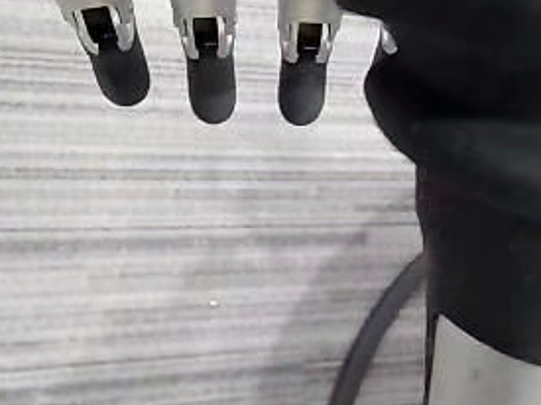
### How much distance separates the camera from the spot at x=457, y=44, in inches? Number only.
2.2

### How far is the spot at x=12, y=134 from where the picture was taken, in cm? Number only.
58.0

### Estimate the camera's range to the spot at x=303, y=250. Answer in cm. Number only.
64.2

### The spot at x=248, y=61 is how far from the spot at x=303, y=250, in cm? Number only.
21.8

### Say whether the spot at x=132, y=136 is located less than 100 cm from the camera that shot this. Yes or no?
Yes

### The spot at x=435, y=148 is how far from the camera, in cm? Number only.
6.3

